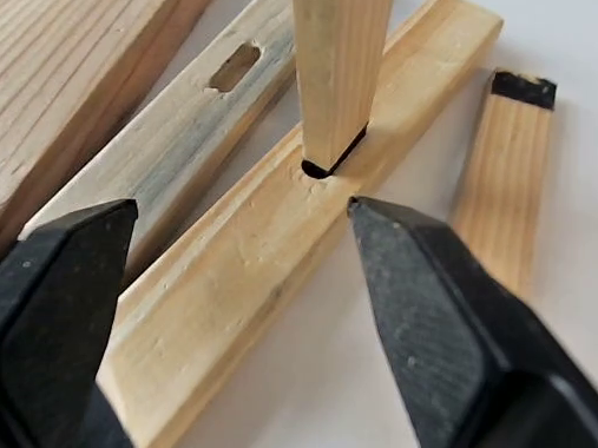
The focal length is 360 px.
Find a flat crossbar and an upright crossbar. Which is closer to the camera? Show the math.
Flat crossbar: pixel (504, 178), depth ≈ 12.9 cm
Upright crossbar: pixel (345, 11), depth ≈ 7.4 cm
Compare the depths: 7.4 < 12.9
Answer: upright crossbar
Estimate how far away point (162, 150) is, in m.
0.133
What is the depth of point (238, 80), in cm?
15.1
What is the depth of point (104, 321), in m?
0.080
